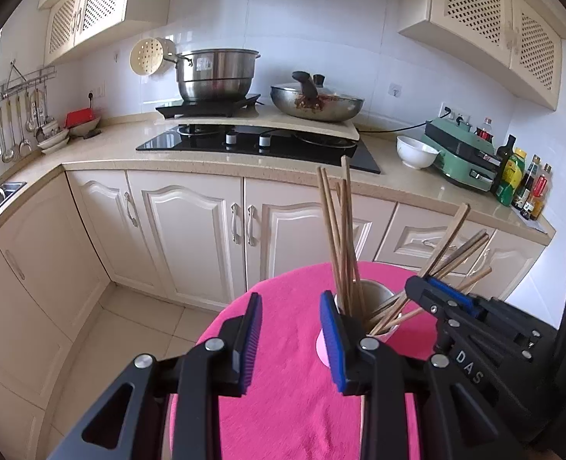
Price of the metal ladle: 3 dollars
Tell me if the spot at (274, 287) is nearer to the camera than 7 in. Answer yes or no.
no

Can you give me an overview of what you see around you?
You are in a kitchen with pale cabinets and a long countertop that holds cookware, bowls and bottles. In front of you is a bright pink surface with a container of long, thin sticks on it. Black and blue gripper fingers reach in from the bottom of the view.

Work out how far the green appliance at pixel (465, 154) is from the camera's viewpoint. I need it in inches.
22.7

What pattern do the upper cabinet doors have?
They have a lattice-like pattern of small openings.

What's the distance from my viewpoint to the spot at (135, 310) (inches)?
40.5

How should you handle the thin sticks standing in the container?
Gently, without tipping the container.

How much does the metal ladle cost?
3 dollars

